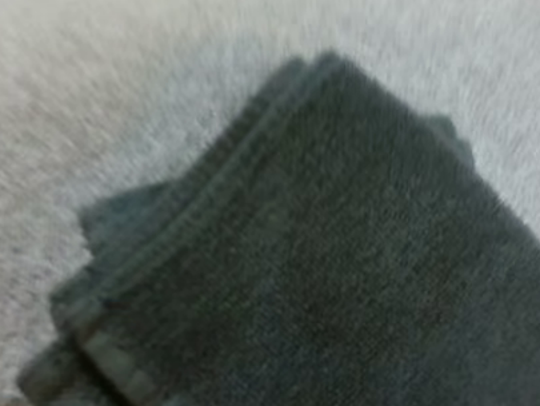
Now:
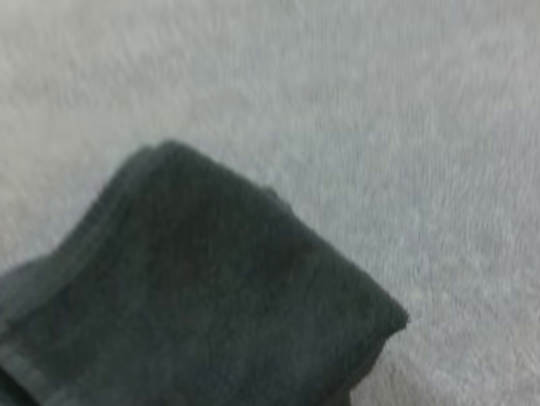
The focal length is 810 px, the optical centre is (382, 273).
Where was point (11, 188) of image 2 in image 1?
[95, 62]
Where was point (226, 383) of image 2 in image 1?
out of view
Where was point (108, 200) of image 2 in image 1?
[238, 139]
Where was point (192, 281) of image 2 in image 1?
[343, 263]
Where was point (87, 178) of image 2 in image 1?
[196, 59]
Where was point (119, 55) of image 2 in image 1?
out of view
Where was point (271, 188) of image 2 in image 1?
[446, 115]
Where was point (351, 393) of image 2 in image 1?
out of view
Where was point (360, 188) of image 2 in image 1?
out of view
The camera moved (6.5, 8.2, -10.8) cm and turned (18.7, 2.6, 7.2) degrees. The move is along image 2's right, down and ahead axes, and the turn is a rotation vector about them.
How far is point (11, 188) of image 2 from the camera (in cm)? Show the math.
In image 1: (95, 62)
Lens distortion: small
Without the rotation = (95, 62) rotated by (-18.7, -2.6, -7.2) degrees = (52, 369)
Disparity in y = 369 − 188 = 181 px
Pixels from centre = 369 − 273 = 96 px
Depth = (focal length × move down − pixels from centre × move ahead) / disparity = (810 × 8.2 − 96 × (-10.8)) / 181 = (6642 − (-1036.8)) / 181 = 7678.8 / 181 = 42.4 cm
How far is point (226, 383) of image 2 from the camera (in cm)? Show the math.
In image 1: out of view, so can't triangulate
Depth ≈ 33.8 cm
